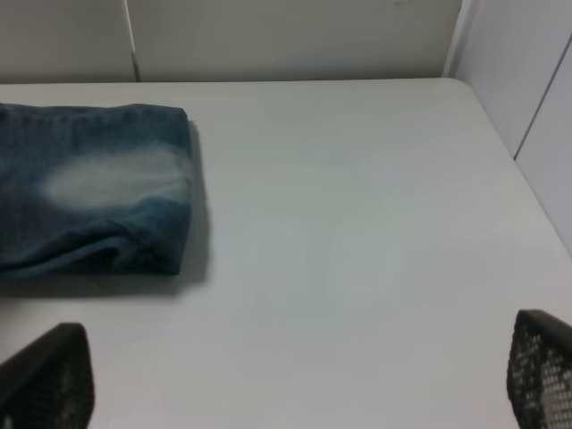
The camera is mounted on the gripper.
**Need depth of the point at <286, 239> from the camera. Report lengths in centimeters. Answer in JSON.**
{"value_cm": 49.9}

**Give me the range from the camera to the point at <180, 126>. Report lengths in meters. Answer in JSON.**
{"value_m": 0.594}

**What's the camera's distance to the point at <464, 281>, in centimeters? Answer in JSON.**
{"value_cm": 47.6}

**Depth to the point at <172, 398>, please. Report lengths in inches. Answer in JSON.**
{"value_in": 15.3}

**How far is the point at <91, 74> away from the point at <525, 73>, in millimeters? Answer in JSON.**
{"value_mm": 509}

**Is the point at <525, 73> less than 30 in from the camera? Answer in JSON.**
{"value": true}

